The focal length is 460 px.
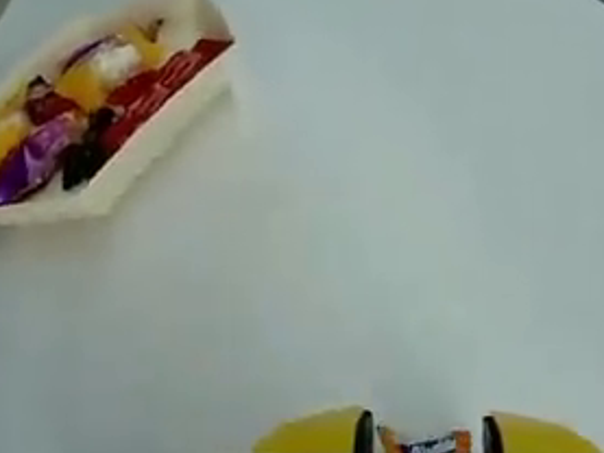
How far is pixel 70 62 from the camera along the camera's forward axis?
285mm

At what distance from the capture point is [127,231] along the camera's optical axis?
0.21 meters

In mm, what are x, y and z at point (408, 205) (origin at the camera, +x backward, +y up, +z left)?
(-187, 9, -44)

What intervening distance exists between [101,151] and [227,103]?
0.08 metres

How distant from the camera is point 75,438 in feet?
0.53

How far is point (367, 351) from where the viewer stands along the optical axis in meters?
0.16

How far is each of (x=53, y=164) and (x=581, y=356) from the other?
0.27 m

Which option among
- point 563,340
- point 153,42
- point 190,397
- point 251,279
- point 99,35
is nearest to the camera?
point 563,340

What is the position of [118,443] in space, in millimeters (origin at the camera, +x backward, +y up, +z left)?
(-157, -82, 77)

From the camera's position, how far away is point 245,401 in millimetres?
156

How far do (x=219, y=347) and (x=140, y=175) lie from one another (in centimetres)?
10.9

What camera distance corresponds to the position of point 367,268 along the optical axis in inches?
6.88

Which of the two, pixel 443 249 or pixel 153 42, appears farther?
pixel 153 42

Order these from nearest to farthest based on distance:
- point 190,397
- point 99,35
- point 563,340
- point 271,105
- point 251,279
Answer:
point 563,340 → point 190,397 → point 251,279 → point 271,105 → point 99,35

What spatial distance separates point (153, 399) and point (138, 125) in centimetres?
12.8

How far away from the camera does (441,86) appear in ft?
0.74

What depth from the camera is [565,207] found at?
168 mm

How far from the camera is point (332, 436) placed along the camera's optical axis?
0.09 metres

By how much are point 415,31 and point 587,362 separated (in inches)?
8.45

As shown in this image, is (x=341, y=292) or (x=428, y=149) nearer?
(x=341, y=292)

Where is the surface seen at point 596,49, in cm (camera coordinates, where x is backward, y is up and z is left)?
(-22.3, 11.1, -17.2)

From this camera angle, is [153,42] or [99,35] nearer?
[153,42]
